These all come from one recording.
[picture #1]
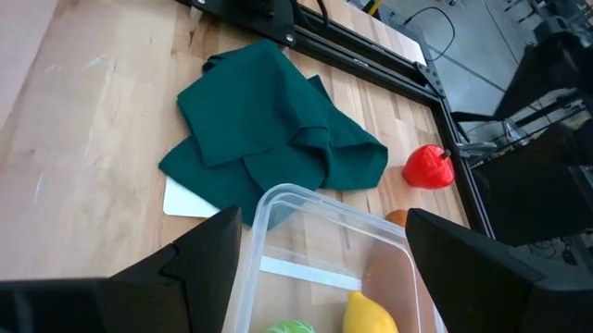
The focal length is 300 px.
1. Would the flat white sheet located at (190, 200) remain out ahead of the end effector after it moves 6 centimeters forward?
yes
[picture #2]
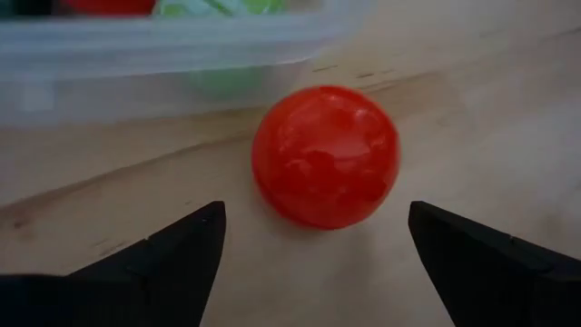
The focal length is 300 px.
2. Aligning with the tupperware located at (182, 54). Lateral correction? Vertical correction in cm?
3.7 to the left; 5.6 up
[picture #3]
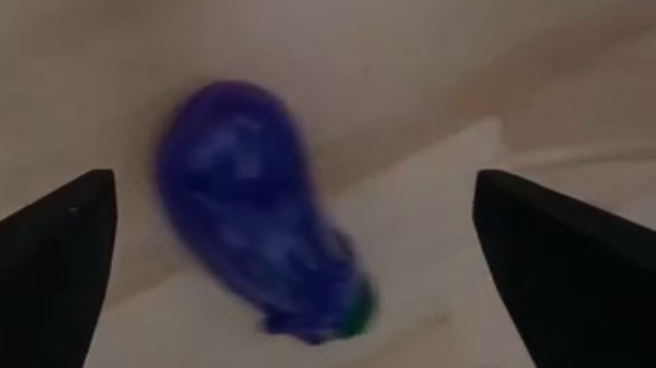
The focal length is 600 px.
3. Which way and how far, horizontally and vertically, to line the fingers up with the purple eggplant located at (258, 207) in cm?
0.7 to the left; 0.9 down
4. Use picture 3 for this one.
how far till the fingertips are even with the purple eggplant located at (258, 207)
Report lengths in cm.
1.5
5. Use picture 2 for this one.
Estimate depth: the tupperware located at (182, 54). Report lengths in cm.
7.1
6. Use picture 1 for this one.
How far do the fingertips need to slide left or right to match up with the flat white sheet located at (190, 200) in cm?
9.3 to the left
